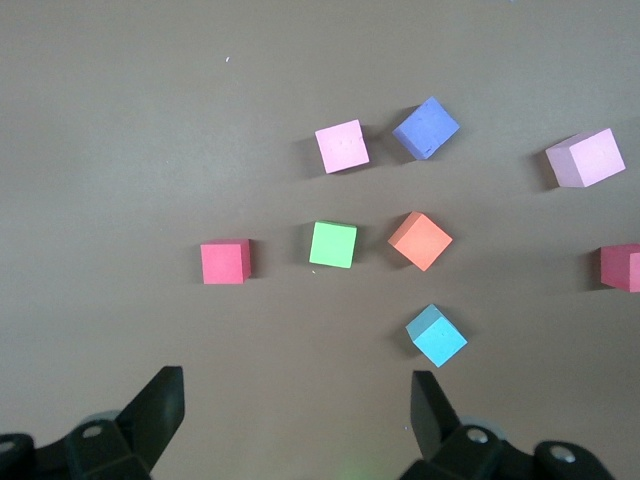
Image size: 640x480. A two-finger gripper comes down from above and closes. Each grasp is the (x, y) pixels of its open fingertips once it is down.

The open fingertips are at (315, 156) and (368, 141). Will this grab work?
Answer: Yes

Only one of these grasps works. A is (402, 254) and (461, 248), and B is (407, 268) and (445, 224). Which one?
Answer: B

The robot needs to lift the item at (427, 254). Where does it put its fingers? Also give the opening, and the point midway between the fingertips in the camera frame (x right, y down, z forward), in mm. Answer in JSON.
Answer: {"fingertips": [[403, 265], [438, 217]], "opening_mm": 89, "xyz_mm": [147, -4, 584]}

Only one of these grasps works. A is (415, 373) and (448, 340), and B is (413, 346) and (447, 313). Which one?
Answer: B

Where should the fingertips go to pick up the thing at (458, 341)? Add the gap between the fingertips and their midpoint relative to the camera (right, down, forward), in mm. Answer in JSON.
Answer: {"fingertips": [[415, 351], [454, 316]], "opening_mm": 81, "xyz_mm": [175, 141, 606]}

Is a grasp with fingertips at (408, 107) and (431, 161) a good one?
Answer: Yes

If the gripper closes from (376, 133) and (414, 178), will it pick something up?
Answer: No

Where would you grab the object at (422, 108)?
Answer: [[401, 111], [447, 147]]

